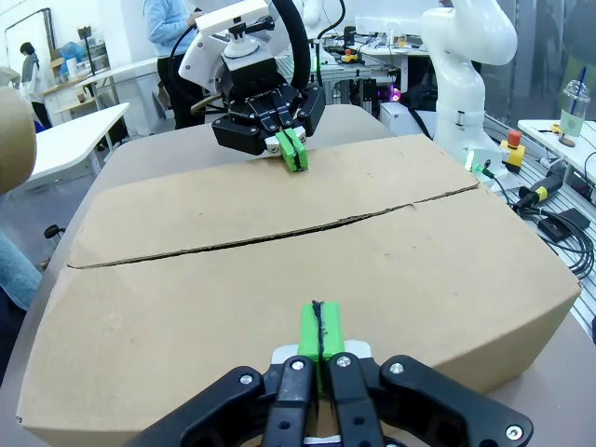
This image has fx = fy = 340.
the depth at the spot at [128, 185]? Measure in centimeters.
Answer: 31.3 cm
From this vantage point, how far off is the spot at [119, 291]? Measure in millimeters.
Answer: 184 mm
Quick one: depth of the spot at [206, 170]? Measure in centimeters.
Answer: 31.8 cm
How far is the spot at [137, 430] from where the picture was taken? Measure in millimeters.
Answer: 117 mm
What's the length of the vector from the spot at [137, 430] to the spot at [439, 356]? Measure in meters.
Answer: 0.142 m
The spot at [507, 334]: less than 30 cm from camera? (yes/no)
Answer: yes
